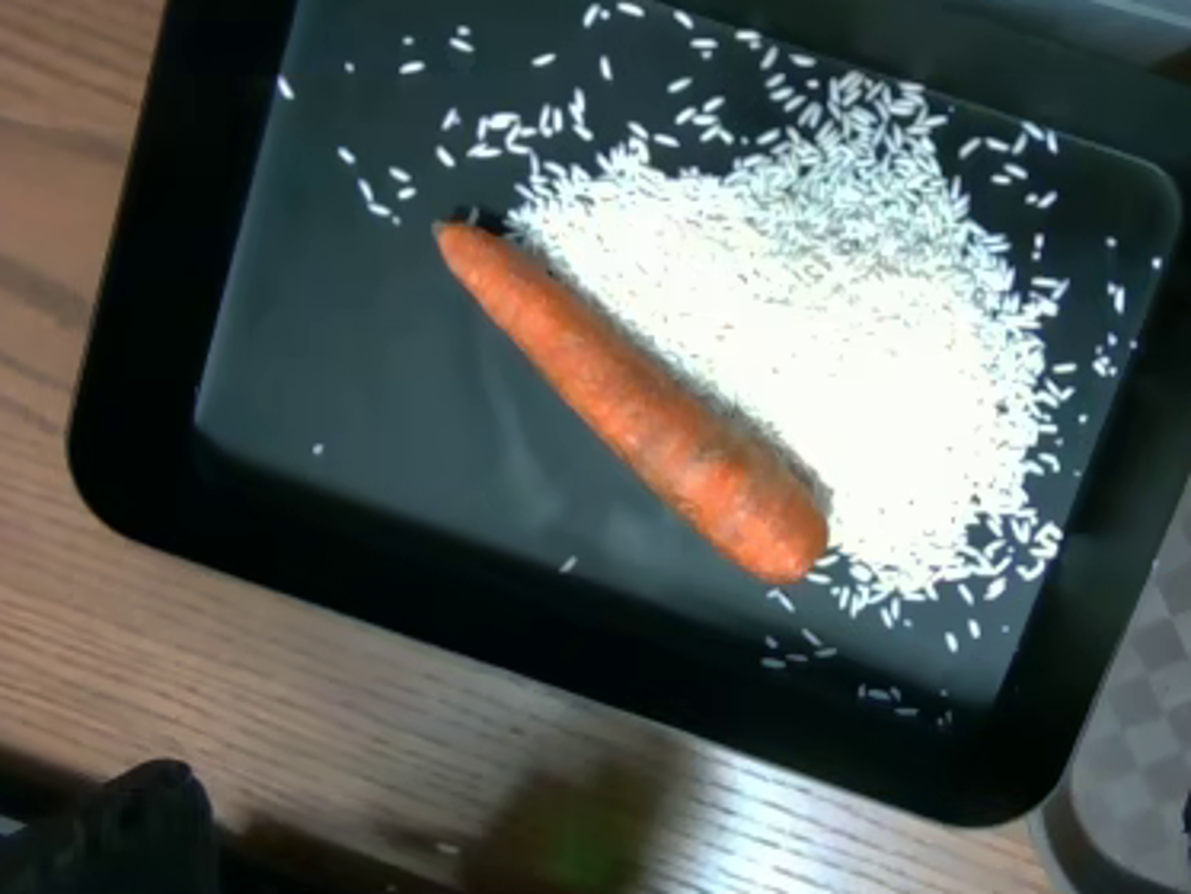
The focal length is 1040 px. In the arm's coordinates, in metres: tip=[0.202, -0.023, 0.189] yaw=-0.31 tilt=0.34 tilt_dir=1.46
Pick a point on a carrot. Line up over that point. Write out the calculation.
Carrot: pixel (726, 480)
Going straight down, the gripper lands at: (736, 499)
Gap right in the image ≈ -0.002 m
Gap up in the image ≈ 0.004 m
Image right, in the arm's axes = (cos(yaw), sin(yaw)) = (cos(-0.31), sin(-0.31)) = (0.952, -0.305)
Image up, in the arm's axes = (-sin(yaw), cos(yaw)) = (0.305, 0.952)
Move = gap right · image right + gap up · image up = -0.002 · (0.952, -0.305) + 0.004 · (0.305, 0.952) = (-0.001, 0.004) m
Goal = tip + move = (0.202, -0.023) + (-0.001, 0.004) = (0.201, -0.019) m
Length of the move = √((-0.001)² + 0.004²) = 0.004 m
Lined up before moving (within 0.02 m)? 0.004 < 0.02, so yes
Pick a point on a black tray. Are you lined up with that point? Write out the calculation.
Black tray: pixel (343, 522)
Going straight down, the gripper lands at: (736, 499)
Gap right in the image ≈ -0.116 m
Gap up in the image ≈ -0.015 m
Image right, in the arm's axes = (cos(yaw), sin(yaw)) = (cos(-0.31), sin(-0.31)) = (0.952, -0.305)
Image up, in the arm's axes = (-sin(yaw), cos(yaw)) = (0.305, 0.952)
Move = gap right · image right + gap up · image up = -0.116 · (0.952, -0.305) + (-0.015) · (0.305, 0.952) = (-0.115, 0.021) m
Goal = tip + move = (0.202, -0.023) + (-0.115, 0.021) = (0.087, -0.002) m
Length of the move = √((-0.115)² + 0.021²) = 0.117 m
Lined up (within 0.02 m)? 0.117 ≥ 0.02, so no
